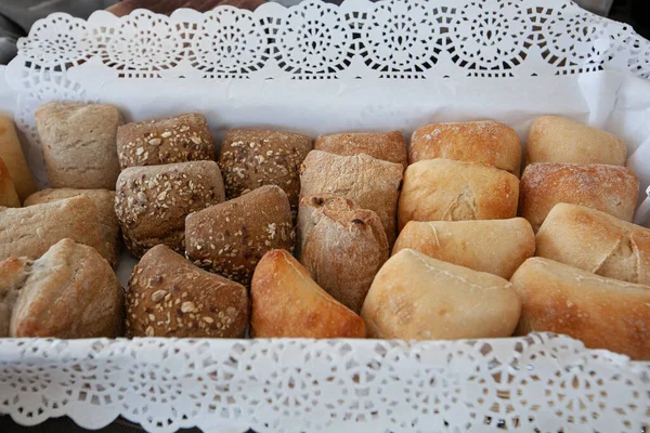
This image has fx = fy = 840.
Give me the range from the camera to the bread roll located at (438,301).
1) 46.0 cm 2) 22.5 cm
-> 1) 46.0 cm
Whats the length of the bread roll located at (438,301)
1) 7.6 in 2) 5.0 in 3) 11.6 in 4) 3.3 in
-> 4) 3.3 in
